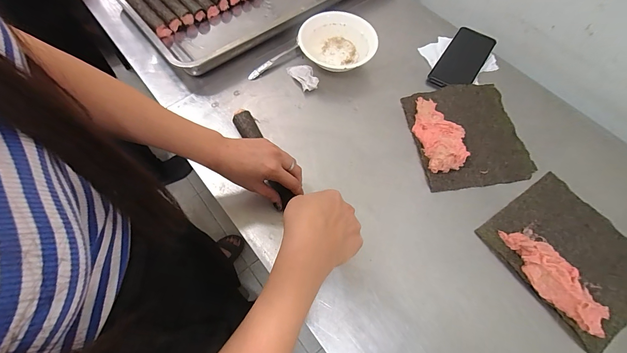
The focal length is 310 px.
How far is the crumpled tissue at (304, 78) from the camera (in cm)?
57.3
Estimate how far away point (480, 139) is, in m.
0.509
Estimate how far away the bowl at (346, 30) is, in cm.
58.8
